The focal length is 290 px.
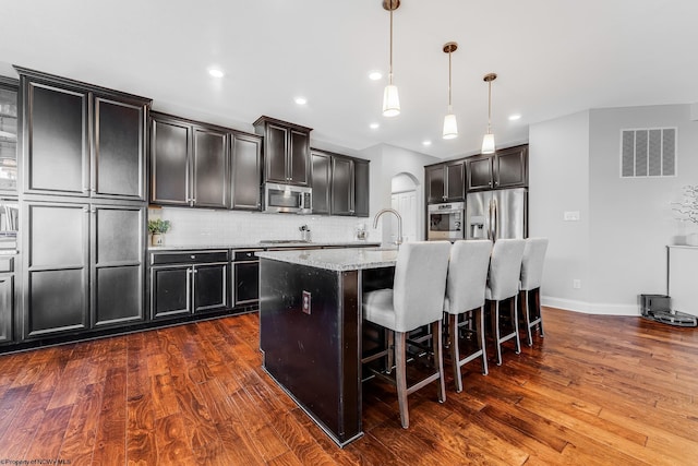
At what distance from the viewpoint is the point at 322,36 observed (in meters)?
2.31

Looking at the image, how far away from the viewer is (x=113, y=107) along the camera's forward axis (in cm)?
297

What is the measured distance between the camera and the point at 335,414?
1441mm

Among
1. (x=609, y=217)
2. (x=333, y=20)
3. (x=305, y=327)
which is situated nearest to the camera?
(x=305, y=327)

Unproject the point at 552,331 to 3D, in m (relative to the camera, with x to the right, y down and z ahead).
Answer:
(2.16, 1.04, 3.06)

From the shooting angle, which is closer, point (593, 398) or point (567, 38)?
point (593, 398)

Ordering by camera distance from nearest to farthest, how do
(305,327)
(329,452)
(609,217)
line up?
(329,452) → (305,327) → (609,217)

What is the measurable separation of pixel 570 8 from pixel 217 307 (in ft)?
14.0

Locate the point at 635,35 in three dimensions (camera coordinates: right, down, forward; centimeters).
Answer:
(228, -157, 229)

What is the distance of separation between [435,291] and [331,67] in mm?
2317

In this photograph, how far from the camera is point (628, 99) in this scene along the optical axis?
11.3 feet

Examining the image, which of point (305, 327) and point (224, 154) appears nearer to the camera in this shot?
point (305, 327)

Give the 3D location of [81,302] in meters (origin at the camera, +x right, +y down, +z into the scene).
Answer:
(-2.57, 0.67, 2.76)

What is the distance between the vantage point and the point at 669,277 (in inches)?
140

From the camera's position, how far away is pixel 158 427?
5.03 feet

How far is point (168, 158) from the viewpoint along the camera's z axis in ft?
11.3

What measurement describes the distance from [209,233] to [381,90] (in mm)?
2933

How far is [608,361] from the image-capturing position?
2324mm

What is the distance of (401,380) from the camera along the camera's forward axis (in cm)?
154

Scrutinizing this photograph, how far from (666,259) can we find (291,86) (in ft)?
16.4

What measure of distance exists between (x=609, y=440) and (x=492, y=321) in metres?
0.95

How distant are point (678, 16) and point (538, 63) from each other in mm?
868

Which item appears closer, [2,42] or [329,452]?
[329,452]
